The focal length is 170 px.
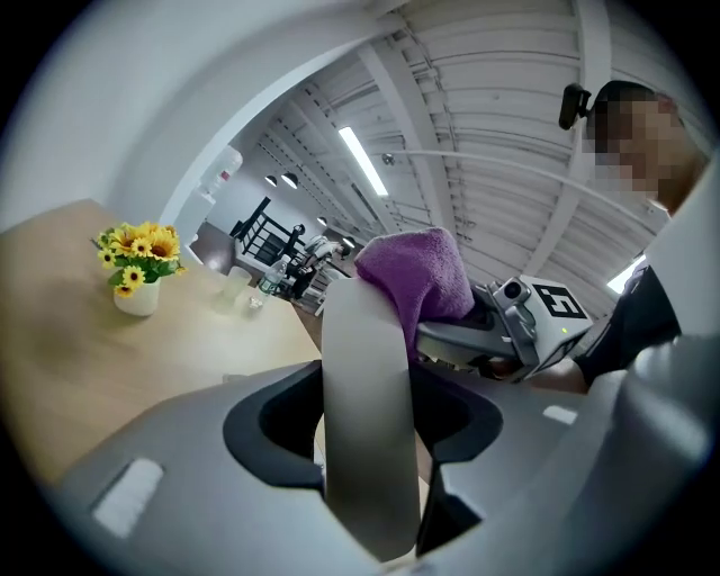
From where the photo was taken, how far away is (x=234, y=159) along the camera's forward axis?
3.555ft

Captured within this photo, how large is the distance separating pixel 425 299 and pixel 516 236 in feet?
9.904

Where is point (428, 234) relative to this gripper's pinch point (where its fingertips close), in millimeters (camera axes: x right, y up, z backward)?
(39, 88, -3)

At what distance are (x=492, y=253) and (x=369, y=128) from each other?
302.0 cm

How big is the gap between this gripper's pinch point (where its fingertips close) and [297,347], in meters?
0.561

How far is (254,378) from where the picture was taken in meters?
0.059

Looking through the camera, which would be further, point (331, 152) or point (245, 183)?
point (245, 183)

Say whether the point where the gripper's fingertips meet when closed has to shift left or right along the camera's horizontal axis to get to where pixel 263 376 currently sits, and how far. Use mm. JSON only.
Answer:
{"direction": "left", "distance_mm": 50}

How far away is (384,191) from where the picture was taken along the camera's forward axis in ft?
8.243

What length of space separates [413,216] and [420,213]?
0.318 m

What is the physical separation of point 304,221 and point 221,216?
101.95 inches

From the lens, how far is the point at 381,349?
90 mm

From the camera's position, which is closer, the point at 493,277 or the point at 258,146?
the point at 493,277

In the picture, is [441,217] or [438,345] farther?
[441,217]

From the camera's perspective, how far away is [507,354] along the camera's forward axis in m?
0.099

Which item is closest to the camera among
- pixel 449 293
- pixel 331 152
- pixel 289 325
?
pixel 449 293

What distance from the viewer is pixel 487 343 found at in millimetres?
106

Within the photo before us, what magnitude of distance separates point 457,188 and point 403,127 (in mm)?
1217

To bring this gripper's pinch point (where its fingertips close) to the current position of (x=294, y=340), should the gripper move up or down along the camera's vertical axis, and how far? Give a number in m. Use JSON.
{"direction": "down", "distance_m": 0.163}

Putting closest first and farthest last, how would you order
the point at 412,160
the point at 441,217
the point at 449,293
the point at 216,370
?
1. the point at 449,293
2. the point at 216,370
3. the point at 412,160
4. the point at 441,217

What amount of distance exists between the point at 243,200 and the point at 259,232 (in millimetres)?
2540

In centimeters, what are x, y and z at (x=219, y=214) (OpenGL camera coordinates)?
(-412.1, 201.3, -391.5)

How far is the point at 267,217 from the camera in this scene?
294.8 cm

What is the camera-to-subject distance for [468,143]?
1391 mm

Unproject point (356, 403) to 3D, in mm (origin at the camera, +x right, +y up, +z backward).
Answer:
(-3, -60, -74)

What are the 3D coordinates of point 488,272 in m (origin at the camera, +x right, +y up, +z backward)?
(2.855, 0.238, -3.314)

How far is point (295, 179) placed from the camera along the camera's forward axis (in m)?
3.830
